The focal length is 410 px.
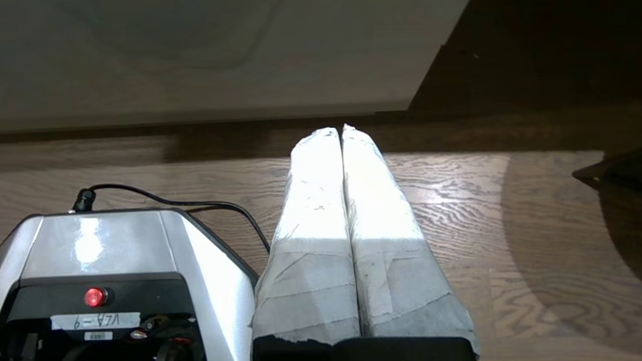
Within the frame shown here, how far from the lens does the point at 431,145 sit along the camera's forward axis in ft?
2.85

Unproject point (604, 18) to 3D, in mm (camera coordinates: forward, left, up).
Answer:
(924, -636, 365)

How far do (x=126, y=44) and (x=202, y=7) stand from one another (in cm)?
15.0

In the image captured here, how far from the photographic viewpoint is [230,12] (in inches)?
19.44

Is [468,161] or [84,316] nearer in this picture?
[84,316]

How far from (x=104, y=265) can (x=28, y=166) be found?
47.2cm

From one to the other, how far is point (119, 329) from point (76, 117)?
0.47 meters

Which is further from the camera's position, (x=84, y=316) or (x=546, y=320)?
(x=546, y=320)

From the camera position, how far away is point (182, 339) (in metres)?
0.58

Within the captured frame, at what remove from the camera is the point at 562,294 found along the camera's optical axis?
82.2 cm

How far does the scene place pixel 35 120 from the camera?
0.81 m

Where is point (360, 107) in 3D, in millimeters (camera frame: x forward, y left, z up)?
(828, -78, 147)

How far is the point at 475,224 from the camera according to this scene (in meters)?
0.84

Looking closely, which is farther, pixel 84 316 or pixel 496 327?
pixel 496 327

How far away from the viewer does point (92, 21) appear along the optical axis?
0.49m

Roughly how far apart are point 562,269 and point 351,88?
55.0 cm

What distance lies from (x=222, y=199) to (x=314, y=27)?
446mm

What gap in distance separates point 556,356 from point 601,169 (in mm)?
369

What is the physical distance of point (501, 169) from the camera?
86.2cm

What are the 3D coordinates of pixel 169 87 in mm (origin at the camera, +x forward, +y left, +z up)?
(699, 266, 163)

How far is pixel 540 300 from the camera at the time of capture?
2.687 ft
